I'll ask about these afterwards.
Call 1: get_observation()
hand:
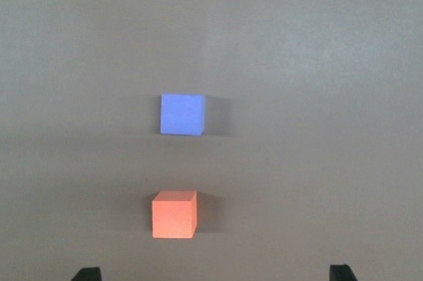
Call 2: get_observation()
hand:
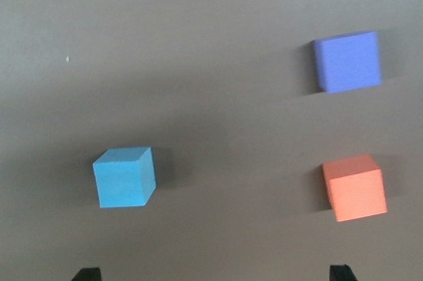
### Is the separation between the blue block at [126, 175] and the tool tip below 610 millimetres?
yes

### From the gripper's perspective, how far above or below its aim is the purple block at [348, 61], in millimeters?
107 millimetres up

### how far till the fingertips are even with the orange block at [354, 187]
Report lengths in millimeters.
306 millimetres

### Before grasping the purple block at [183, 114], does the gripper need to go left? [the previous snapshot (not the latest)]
yes

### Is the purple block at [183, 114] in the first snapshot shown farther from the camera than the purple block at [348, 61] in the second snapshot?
yes

